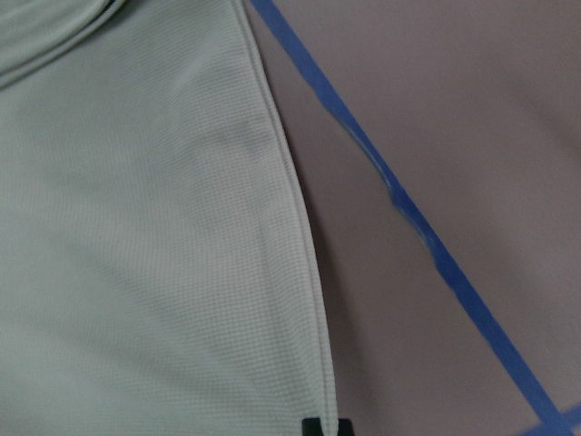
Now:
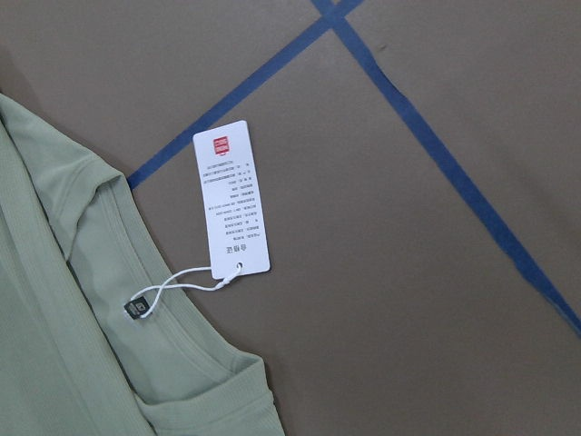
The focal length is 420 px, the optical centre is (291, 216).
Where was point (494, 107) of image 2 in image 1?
out of view
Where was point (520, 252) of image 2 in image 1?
[322, 79]
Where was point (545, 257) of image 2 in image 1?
[344, 83]
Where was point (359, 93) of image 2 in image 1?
out of view
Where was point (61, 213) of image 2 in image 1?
out of view
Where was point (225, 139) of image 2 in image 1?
out of view
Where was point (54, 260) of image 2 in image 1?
out of view
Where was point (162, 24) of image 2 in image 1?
out of view
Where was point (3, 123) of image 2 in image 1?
out of view
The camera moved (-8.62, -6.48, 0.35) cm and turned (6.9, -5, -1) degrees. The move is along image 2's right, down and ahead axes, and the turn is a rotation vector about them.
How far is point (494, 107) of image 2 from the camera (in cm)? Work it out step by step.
In image 1: out of view, so can't triangulate
Depth ≈ 23.6 cm
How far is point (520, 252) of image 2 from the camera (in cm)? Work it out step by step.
In image 1: (322, 79)
Lens distortion: small
Without the rotation = (322, 79) rotated by (-6.9, 5, 1) degrees = (360, 133)
Disparity in x = 360 - 520 = -160 px
Pixels from centre = 360 - 291 = 69 px
Depth = (focal length * move right - pixels from centre * move ahead) / disparity = (420 * (-8.62) - 69 * 0.35) / (-160) = (-3620.4 - 24.15) / (-160) = -3644.55 / (-160) = 22.8 cm
